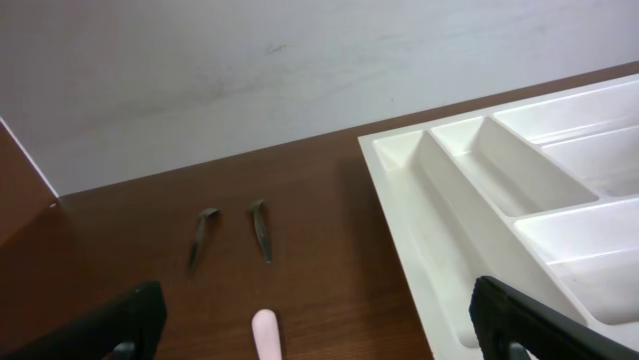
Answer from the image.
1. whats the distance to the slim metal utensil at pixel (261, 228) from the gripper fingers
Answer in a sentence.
The slim metal utensil at pixel (261, 228) lies roughly 0.325 meters from the fingertips.
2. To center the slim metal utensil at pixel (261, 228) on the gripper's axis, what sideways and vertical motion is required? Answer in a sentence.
The in-plane displacement from the gripper axis to the slim metal utensil at pixel (261, 228) amounts to 0.075 meters left and 0.162 meters down.
